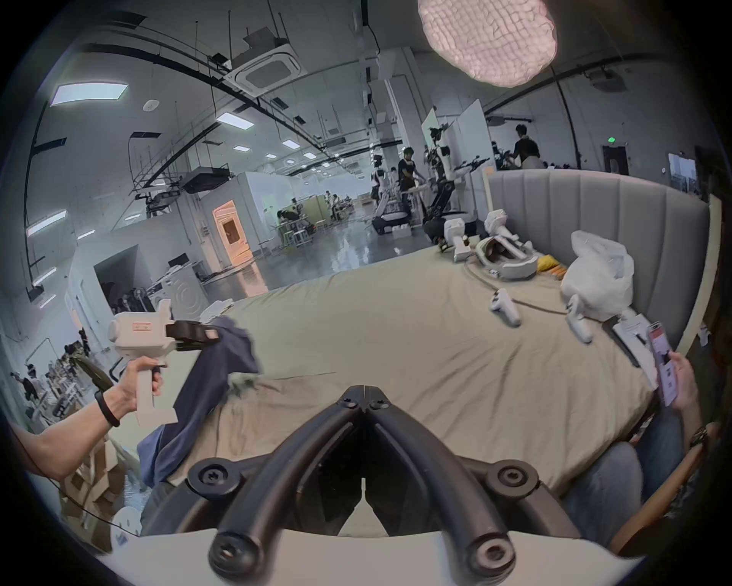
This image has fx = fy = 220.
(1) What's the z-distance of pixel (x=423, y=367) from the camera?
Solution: 45.0 cm.
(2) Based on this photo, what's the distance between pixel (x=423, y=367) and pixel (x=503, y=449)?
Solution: 24.5 cm.
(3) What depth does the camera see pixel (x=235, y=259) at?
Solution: 671.4 cm.
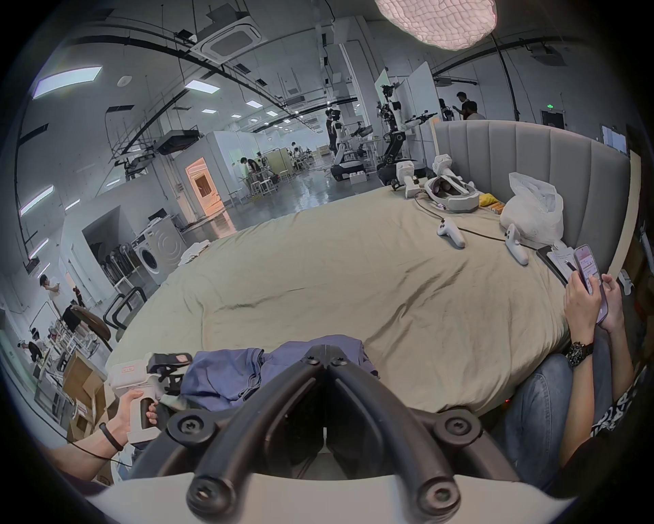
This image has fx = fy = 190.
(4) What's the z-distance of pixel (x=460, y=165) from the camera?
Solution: 77.9 cm.
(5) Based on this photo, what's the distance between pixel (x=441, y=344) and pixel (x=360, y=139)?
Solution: 442.1 cm.
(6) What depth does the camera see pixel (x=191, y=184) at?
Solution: 597.0 cm.
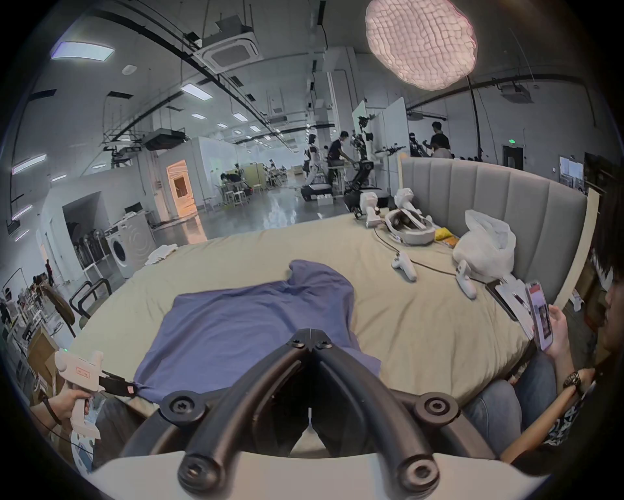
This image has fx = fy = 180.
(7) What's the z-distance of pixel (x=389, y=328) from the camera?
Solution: 38.3 cm.
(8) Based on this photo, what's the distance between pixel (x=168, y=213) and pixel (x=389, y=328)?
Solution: 853.3 cm.
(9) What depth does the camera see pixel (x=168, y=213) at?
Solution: 605.3 cm.
